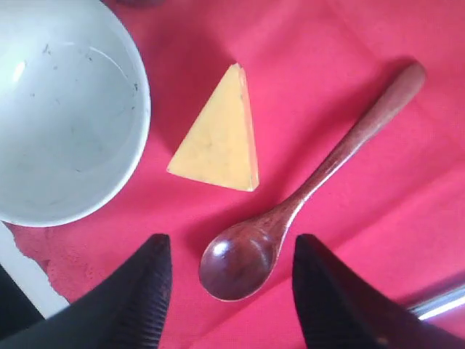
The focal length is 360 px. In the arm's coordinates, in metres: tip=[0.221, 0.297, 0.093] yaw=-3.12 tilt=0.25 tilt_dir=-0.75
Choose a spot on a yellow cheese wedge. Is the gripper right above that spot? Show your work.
Yellow cheese wedge: pixel (215, 154)
Going straight down, the gripper lands at: (261, 183)
Error right in the image: about -0.024 m
Error up in the image: about 0.023 m
Image right, in the arm's axes = (cos(yaw), sin(yaw)) = (cos(-3.12), sin(-3.12)) = (-1.000, -0.022)
Image up, in the arm's axes = (-sin(yaw), cos(yaw)) = (0.022, -1.000)
Move = error right * image right + error up * image up = -0.024 * (-1.000, -0.022) + 0.023 * (0.022, -1.000) = (0.025, -0.022) m
Target = tip + move = (0.221, 0.297) + (0.025, -0.022) = (0.246, 0.275) m
Length of the move = sqrt(0.025^2 + (-0.022)^2) = 0.033 m
Lined up (within 0.02 m)? 0.033 >= 0.02, so no
